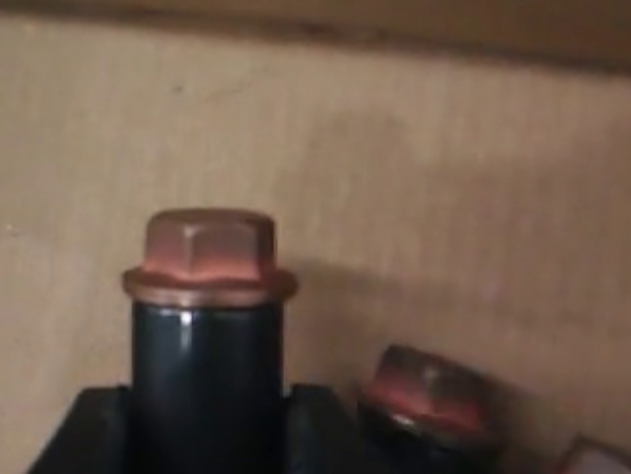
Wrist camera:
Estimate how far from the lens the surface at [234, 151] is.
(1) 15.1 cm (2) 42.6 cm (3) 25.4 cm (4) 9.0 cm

(1)

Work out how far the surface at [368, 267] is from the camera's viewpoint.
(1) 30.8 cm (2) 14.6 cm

(2)

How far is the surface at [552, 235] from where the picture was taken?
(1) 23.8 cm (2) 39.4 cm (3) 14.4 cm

(3)

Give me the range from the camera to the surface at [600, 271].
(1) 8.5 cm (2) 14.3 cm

(2)

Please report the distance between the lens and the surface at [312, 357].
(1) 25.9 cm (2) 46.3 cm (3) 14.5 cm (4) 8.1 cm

(3)

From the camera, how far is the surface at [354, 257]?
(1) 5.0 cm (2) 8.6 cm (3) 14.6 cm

(3)

